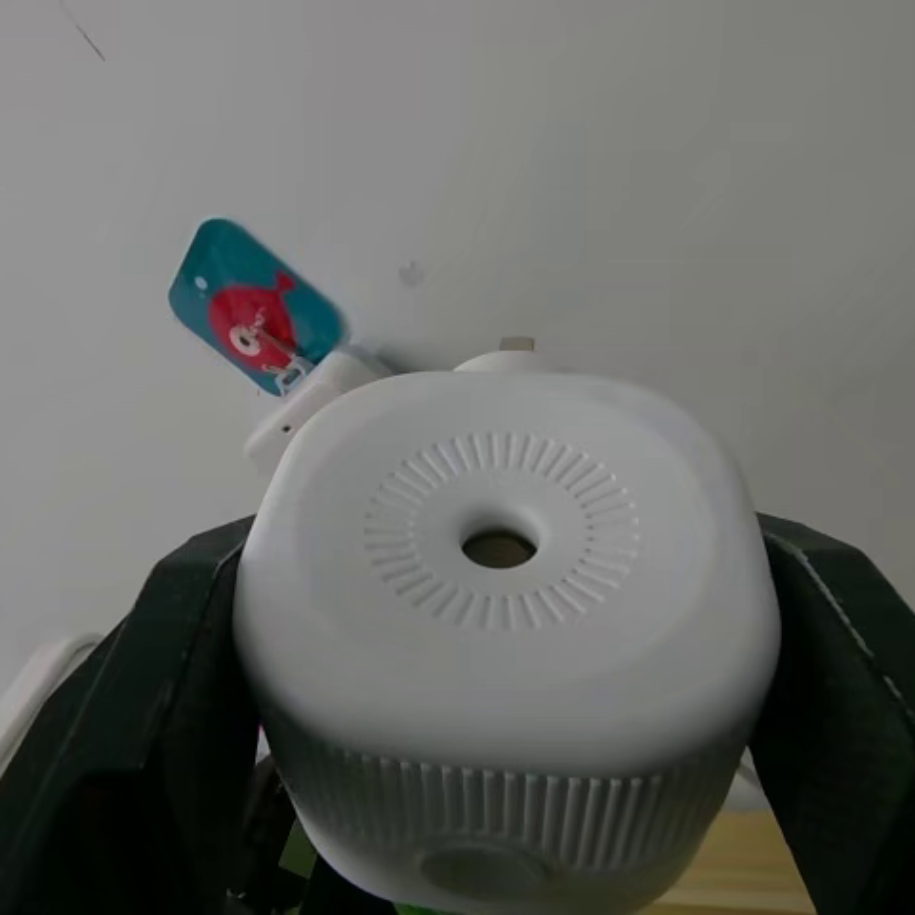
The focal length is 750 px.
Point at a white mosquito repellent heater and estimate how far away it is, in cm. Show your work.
Position in the image: (508, 628)
Endpoints: (239, 643), (776, 643)
Apparent size = 776 − 239 = 537 px
Physical size ≈ 5.2 cm
Depth = focal length × physical size ÷ apparent size = 750 × 5.2 ÷ 537 = 7.3 cm
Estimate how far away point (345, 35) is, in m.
0.256
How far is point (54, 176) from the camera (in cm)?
35.0
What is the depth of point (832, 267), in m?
0.241
